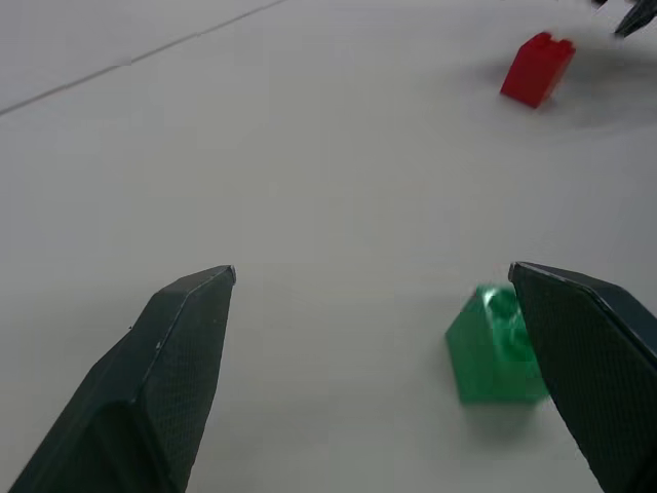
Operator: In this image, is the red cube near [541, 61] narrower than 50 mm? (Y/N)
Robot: Y.
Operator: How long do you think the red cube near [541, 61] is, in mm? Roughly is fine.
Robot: 49 mm.
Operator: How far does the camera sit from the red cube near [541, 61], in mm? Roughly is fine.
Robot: 276 mm.
